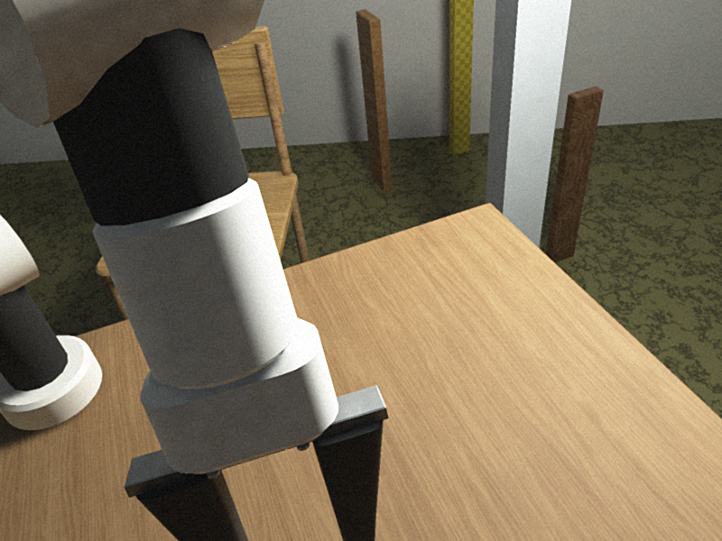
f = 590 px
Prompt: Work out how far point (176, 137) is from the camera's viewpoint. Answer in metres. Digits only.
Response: 0.165

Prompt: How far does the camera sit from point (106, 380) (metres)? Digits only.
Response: 0.555

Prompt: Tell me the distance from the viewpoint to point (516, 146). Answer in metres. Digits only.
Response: 1.313

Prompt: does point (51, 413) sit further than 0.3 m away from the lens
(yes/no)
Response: yes

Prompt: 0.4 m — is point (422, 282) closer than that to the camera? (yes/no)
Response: no

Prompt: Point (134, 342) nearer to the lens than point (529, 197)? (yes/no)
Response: yes

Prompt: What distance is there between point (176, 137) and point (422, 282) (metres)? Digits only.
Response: 0.470

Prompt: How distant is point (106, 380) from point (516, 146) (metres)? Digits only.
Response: 1.034

